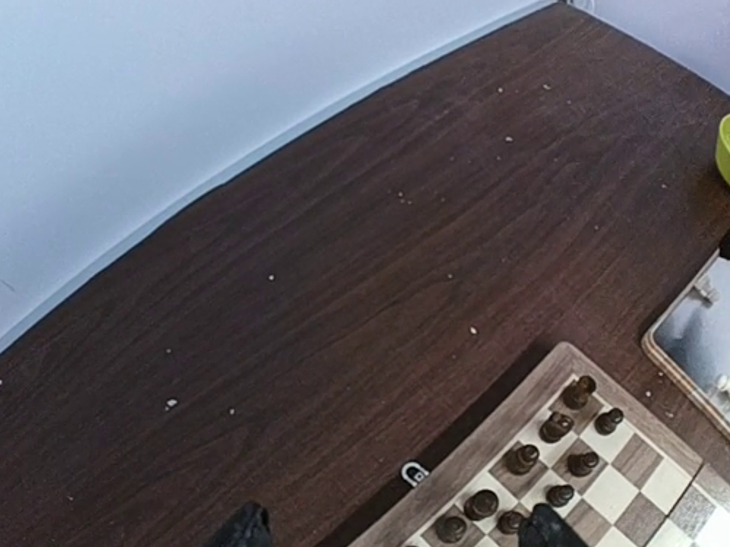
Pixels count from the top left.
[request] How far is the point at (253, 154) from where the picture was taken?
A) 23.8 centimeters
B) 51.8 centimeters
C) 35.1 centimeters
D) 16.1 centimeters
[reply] B
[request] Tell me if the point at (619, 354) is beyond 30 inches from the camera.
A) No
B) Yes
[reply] A
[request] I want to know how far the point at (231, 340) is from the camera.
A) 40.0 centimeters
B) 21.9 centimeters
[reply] A
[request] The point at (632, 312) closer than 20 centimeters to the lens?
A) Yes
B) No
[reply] B
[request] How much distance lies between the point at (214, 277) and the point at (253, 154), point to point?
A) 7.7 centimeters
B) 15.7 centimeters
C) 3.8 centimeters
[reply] B
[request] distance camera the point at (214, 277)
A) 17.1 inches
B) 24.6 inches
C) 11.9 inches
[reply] A
